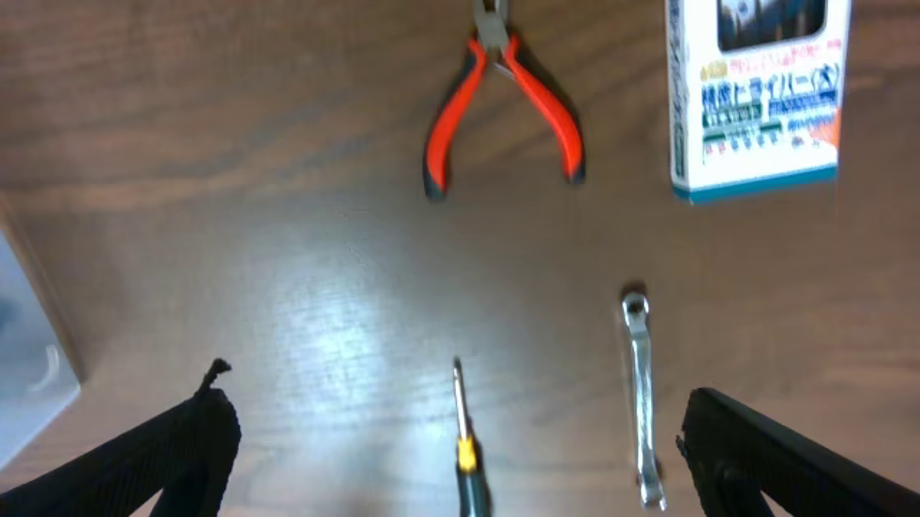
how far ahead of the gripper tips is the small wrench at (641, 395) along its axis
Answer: 6.5 inches ahead.
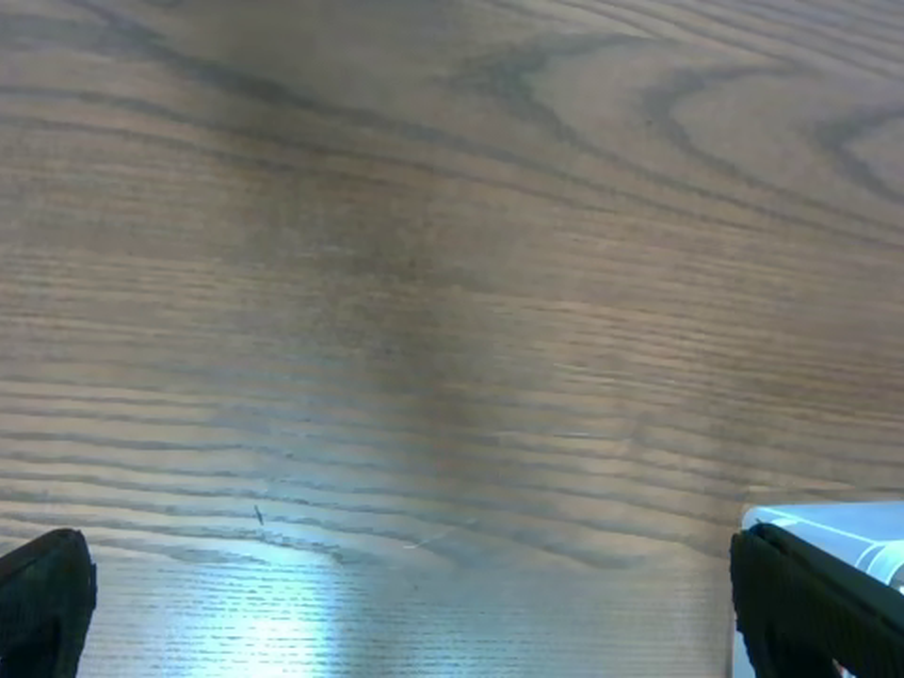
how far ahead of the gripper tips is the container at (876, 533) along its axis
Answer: 7.9 inches ahead.
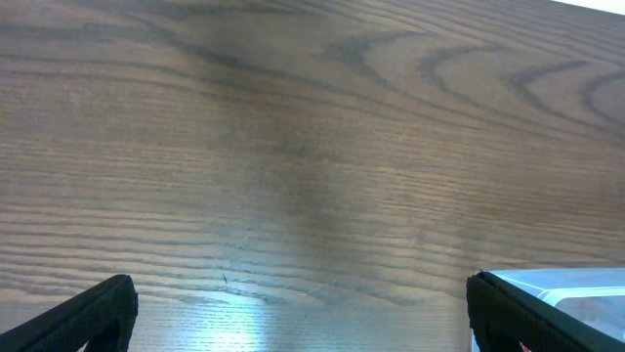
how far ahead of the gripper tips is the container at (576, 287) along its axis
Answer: 8.0 inches ahead.
